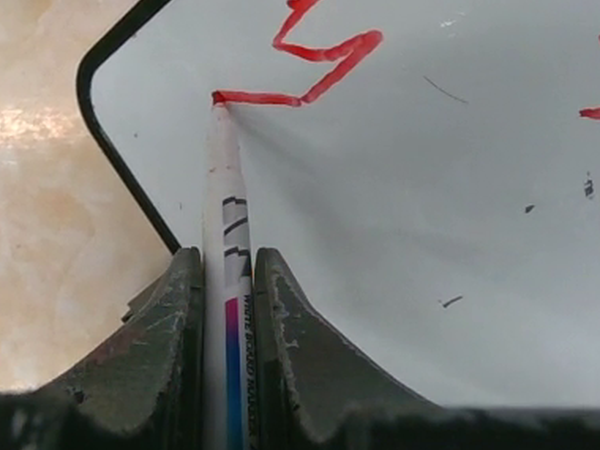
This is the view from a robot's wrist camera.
[INFO] camera depth of the thin white marker at pixel [225, 199]: 14.7 centimeters
[INFO] true distance the thin white marker at pixel [225, 199] to the short red stroke at pixel [319, 54]: 4.2 centimeters
[INFO] which farther pixel [103, 308] or the short red stroke at pixel [319, 54]: Pixel [103, 308]
[INFO] pixel [209, 213] distance from lens: 14.8 centimeters
[INFO] farther target (the board at pixel [469, 182], pixel [149, 183]): Pixel [149, 183]
[INFO] pixel [357, 60] or pixel [46, 45] farther away: Pixel [46, 45]
[INFO] depth of pixel [419, 10]: 14.1 centimeters
[INFO] pixel [97, 389] distance from lens: 7.3 centimeters
